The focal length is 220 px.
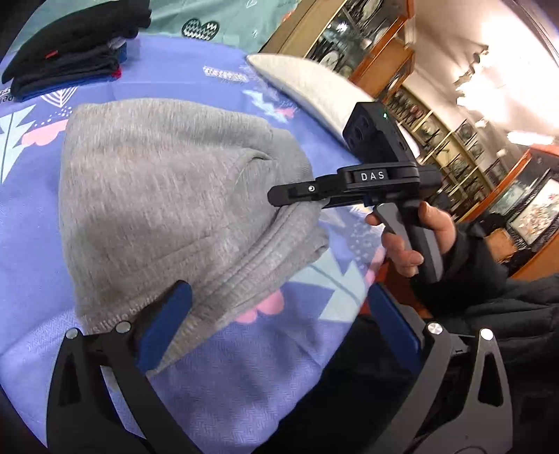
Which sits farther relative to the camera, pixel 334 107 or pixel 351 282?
pixel 334 107

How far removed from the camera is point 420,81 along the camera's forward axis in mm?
2749

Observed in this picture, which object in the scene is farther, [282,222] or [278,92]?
[278,92]

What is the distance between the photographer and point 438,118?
2.814 m

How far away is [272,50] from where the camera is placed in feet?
2.737

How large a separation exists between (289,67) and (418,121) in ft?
12.698

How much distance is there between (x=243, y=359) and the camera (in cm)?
12.5

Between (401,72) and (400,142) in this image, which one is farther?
(401,72)

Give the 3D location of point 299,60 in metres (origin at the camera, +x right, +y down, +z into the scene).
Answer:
(0.077, -0.621, 0.653)

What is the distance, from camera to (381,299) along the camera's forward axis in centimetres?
10.0

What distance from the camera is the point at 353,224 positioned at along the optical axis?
12.85 inches

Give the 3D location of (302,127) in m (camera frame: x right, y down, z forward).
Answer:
(0.066, -0.270, 0.570)

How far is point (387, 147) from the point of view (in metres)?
0.180

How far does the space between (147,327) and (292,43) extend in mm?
1179

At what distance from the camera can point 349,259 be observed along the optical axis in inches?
10.18

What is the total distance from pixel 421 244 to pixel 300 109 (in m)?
0.613

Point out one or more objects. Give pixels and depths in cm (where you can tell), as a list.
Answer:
- white pillow [314, 91]: 58.1 cm
- grey pants [164, 196]
- purple patterned sheet [245, 384]: 11.2 cm

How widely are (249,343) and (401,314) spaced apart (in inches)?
4.14
